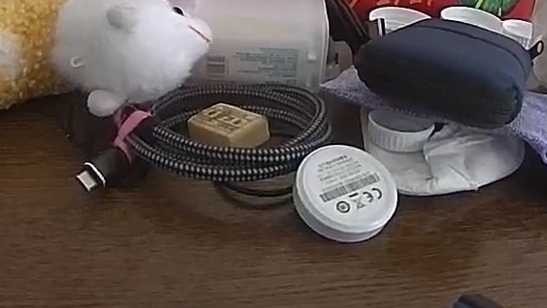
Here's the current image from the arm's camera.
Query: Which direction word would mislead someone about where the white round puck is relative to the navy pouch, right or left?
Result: right
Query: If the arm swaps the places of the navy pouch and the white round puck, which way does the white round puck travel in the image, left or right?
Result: right
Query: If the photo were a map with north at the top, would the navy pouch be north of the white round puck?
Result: yes
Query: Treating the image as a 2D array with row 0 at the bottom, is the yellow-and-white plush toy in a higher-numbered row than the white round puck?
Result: yes
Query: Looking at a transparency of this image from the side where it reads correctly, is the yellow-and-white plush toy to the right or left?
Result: left
